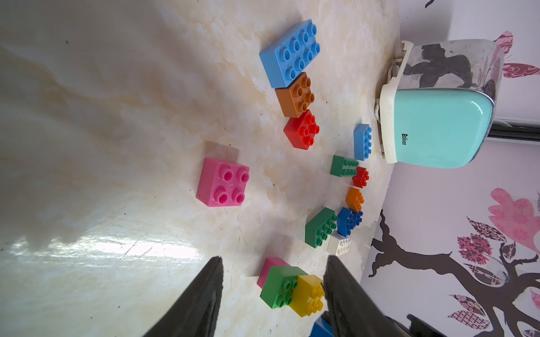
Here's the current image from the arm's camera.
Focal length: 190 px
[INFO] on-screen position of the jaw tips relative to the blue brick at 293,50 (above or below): below
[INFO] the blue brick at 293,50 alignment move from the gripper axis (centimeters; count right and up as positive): [1.9, 9.5]
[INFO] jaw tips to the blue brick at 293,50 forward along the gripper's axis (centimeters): 12.3
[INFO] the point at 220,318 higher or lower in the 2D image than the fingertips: lower
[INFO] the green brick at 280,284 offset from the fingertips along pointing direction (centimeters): 5.8
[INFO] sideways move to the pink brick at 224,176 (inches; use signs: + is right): -1.3
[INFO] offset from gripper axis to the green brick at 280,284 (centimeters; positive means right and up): [0.9, -10.6]
